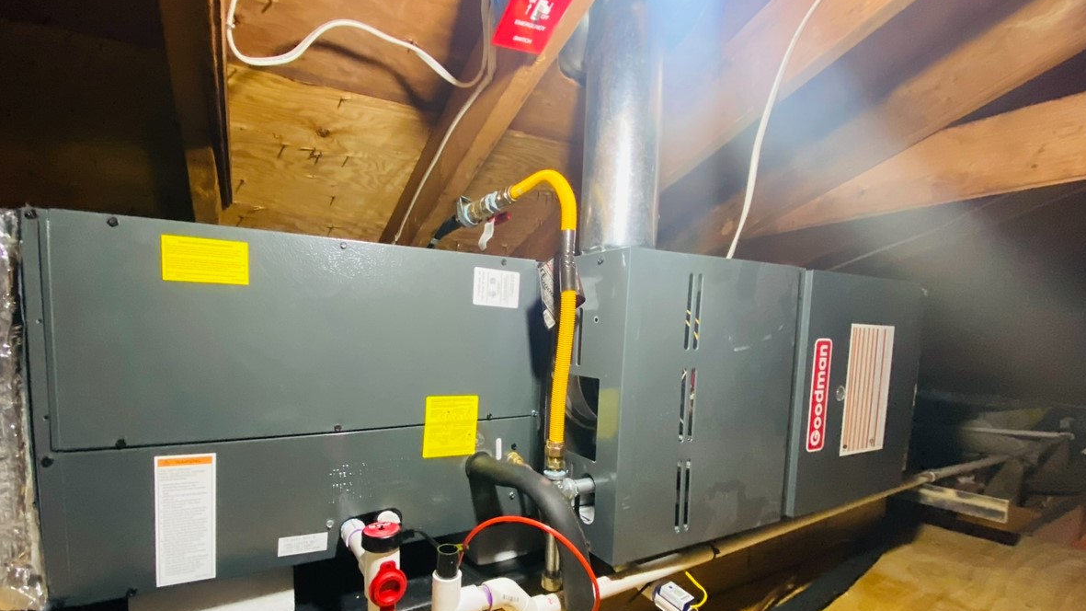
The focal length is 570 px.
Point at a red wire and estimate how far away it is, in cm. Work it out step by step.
Position in the image: (561, 540)
Edges: (494, 516), (599, 601)
Span in the image = sqrt((599 - 494)^2 + (601 - 516)^2) = 135 px
Actual span ≈ 15.9 cm
Depth = focal length * actual span / span in the image = 570 * 15.9 / 135 = 67.1 cm
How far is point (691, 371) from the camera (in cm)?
74.9
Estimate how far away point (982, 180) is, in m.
0.97
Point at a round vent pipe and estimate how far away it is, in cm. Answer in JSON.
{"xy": [623, 115], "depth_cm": 86.3}
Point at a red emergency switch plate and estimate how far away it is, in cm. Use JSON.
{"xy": [539, 1], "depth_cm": 72.2}
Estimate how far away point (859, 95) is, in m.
1.00
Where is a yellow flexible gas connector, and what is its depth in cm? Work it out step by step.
Position in the image: (565, 308)
Edges: (557, 172), (562, 466)
Span in the image = sqrt((562 - 557)^2 + (466 - 172)^2) = 294 px
Actual span ≈ 37.0 cm
Depth = focal length * actual span / span in the image = 570 * 37.0 / 294 = 71.7 cm
